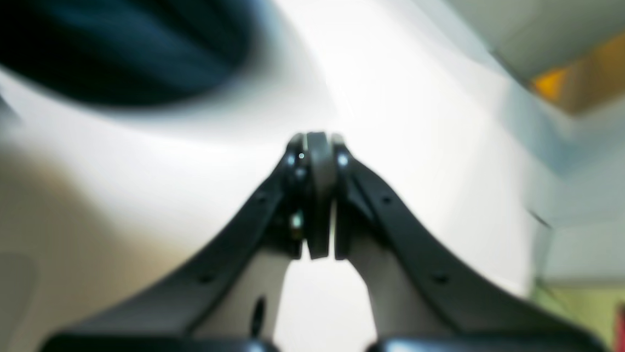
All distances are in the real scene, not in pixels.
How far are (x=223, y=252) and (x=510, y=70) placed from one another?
0.665 m

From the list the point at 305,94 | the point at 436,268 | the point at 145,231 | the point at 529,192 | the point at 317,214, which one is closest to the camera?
the point at 436,268

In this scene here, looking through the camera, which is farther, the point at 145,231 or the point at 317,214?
the point at 145,231

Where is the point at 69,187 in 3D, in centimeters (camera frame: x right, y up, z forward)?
(-17.3, -0.8, 22.1)

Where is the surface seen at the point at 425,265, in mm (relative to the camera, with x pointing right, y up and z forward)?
(23, -18, 60)

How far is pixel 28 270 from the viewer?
200mm

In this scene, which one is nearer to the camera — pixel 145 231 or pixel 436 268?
pixel 436 268

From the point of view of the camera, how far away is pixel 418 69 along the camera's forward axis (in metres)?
0.432

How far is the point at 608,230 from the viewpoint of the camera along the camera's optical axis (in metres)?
0.364

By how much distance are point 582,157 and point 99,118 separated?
0.665 meters

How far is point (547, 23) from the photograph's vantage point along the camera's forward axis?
1.579 ft

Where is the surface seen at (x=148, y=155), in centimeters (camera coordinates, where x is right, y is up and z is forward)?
(-13.3, 1.6, 25.0)

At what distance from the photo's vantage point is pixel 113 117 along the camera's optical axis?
247 mm

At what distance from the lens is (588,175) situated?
0.446 m

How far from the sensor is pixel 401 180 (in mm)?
361

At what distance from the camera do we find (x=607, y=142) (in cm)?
45.7

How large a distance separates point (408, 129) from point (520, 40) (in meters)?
0.332

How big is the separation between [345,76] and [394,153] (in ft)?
0.368

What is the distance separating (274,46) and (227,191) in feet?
0.568

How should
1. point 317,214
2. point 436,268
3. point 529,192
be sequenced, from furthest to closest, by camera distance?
point 529,192
point 317,214
point 436,268

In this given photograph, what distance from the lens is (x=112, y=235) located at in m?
0.225

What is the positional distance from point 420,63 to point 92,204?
1.405 feet

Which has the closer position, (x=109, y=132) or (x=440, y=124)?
(x=109, y=132)
